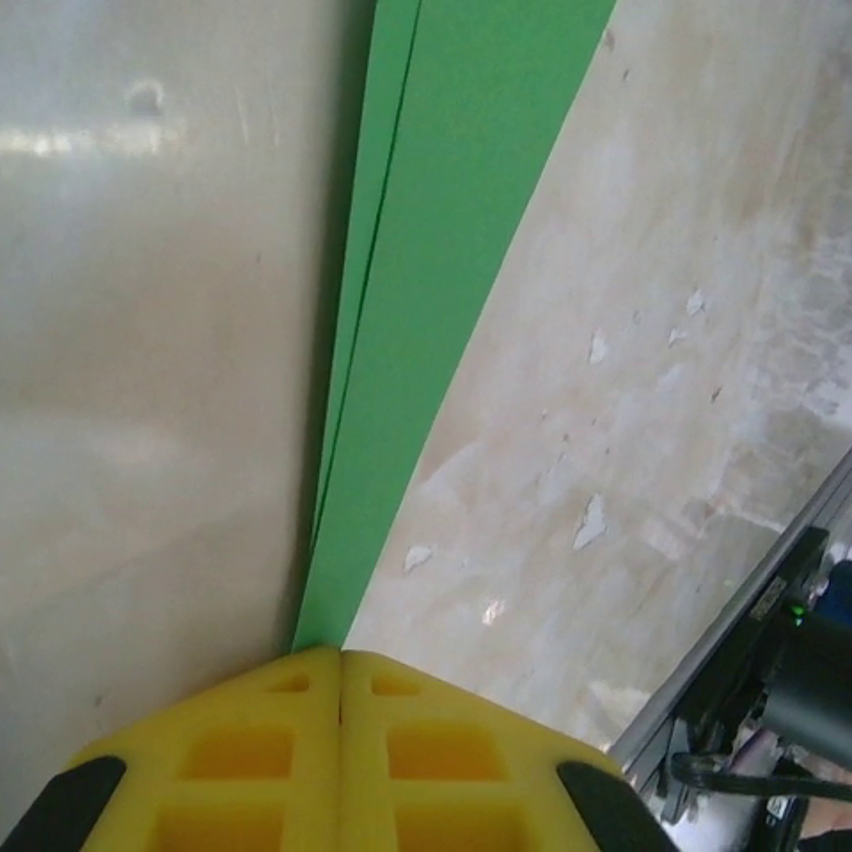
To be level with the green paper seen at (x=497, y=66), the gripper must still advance 2.8 cm.
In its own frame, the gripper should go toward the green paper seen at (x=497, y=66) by 1.9 cm right and 7.5 cm up.
